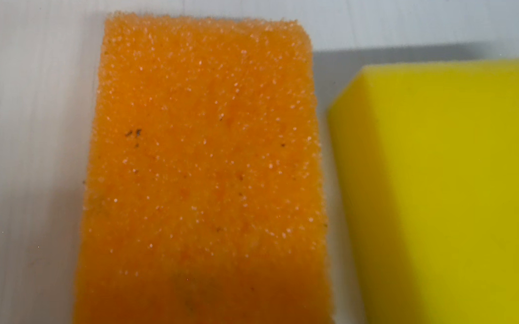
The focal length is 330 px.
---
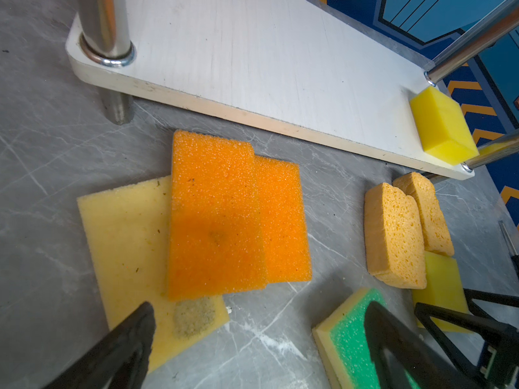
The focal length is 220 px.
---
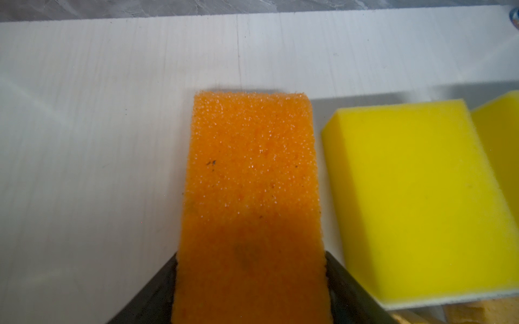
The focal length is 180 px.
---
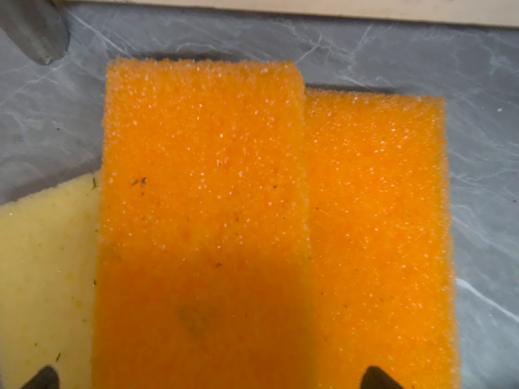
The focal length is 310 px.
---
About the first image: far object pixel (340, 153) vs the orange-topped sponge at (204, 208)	pixel (340, 153)
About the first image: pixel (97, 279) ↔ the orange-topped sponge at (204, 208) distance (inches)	1.3
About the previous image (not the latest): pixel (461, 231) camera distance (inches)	3.2
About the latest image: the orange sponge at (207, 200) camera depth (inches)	3.9
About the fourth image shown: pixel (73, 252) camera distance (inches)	4.2
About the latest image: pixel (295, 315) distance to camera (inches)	3.8
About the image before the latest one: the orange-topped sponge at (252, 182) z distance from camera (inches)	3.4
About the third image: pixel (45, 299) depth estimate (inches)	3.7
